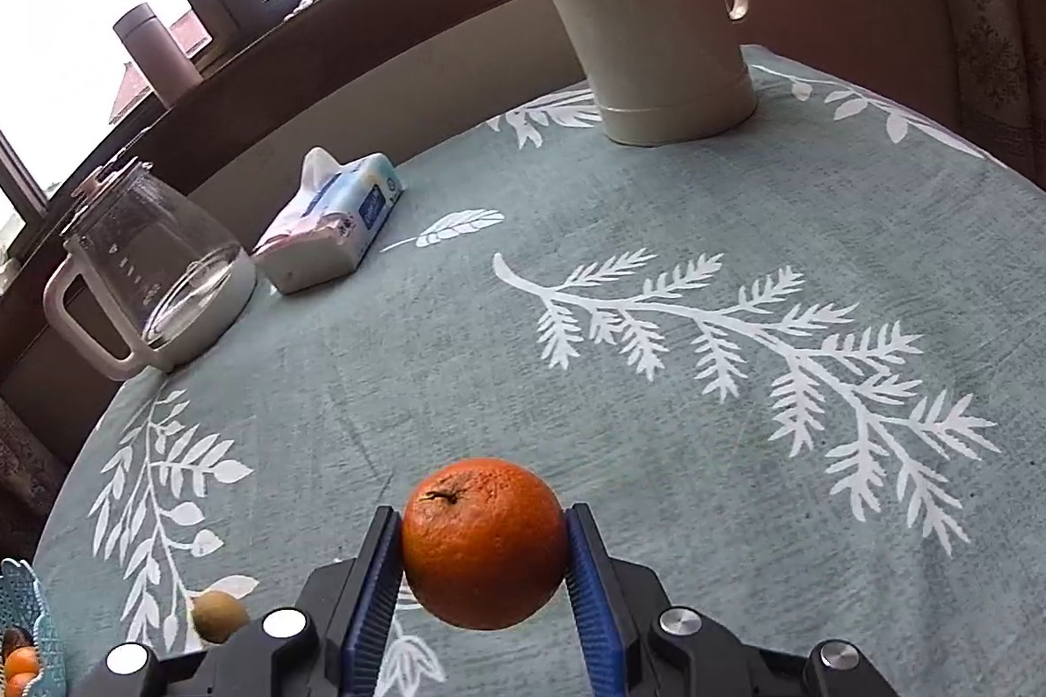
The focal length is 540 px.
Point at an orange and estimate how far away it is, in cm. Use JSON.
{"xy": [484, 526], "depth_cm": 10.5}
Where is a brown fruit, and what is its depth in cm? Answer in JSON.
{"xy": [215, 609], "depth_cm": 20.3}
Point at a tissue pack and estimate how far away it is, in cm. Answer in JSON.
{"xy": [323, 232], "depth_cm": 39.3}
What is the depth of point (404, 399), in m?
0.272
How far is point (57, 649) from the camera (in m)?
0.222
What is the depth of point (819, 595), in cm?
12.4
